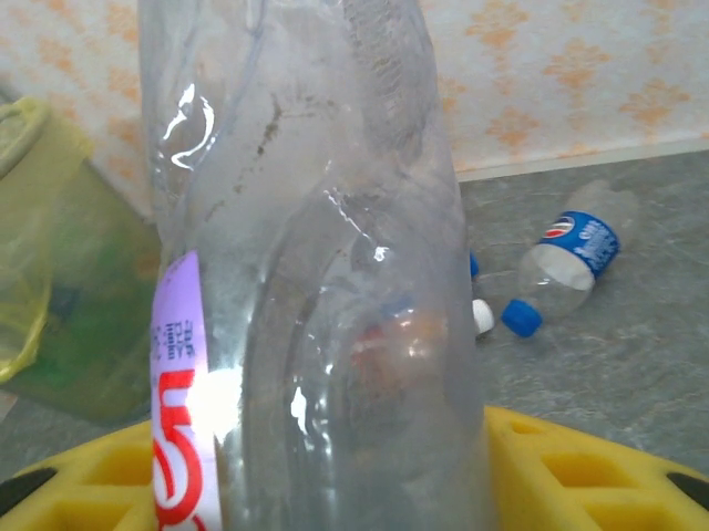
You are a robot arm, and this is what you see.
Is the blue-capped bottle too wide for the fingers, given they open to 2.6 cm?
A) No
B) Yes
B

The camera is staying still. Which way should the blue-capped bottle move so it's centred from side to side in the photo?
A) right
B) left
B

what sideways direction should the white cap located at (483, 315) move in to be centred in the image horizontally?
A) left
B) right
A

